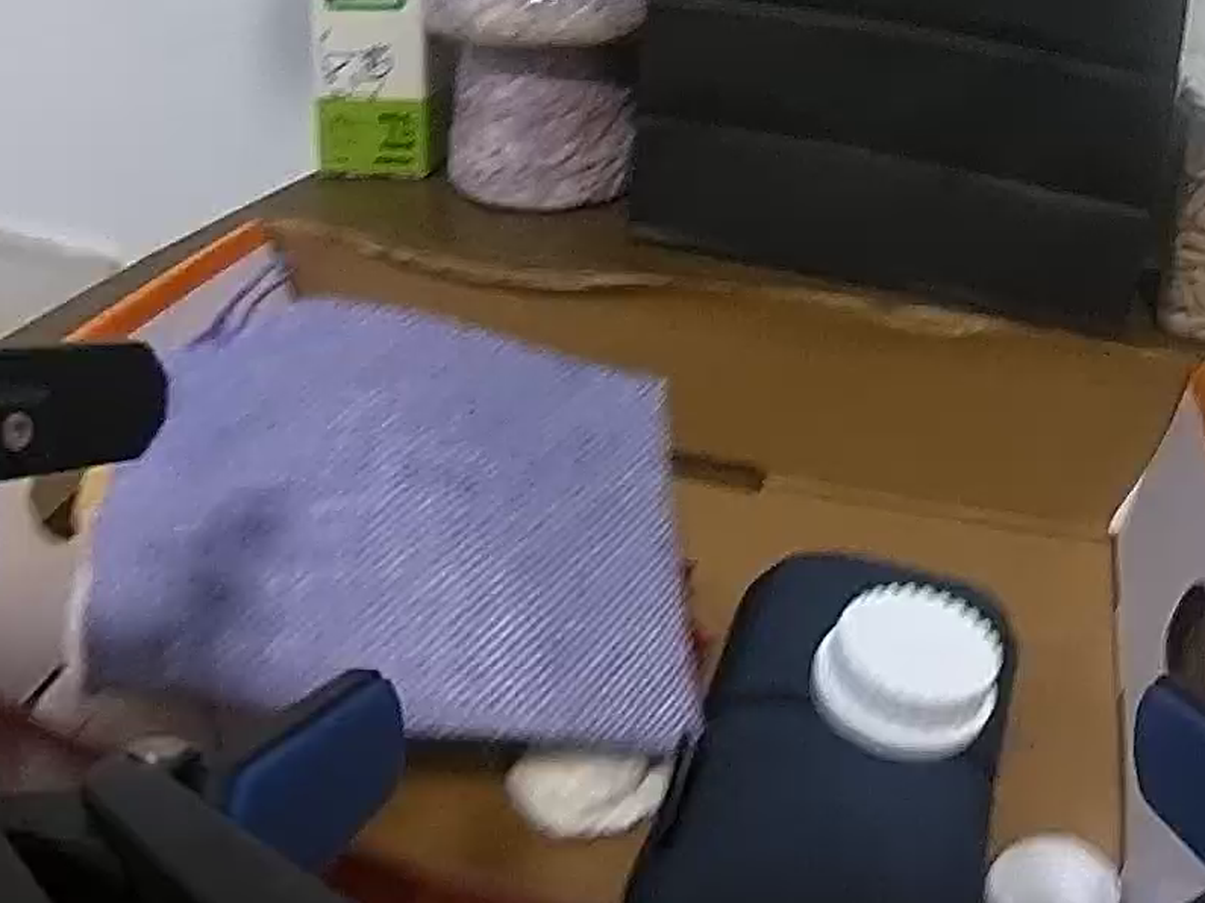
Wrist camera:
Input: If the items were listed from top to bottom as they appear in the image, would the white screw cap at (x=910, y=668) come before the purple fabric pouch?
(A) yes
(B) no
Output: (B) no
Input: If motion from the white screw cap at (x=910, y=668)'s position to the purple fabric pouch's position continued one more equal step, would it end up to the left or right of the purple fabric pouch?
(A) left
(B) right
Output: (A) left
Input: If objects were handed over in order from the top of the image to the bottom, which of the white screw cap at (x=910, y=668) or the purple fabric pouch would be handed over last?
(A) the white screw cap
(B) the purple fabric pouch
Output: (A) the white screw cap
Input: To approach the white screw cap at (x=910, y=668) from the side away from the purple fabric pouch, do I come in from the left or right, in the camera view?
(A) left
(B) right
Output: (B) right
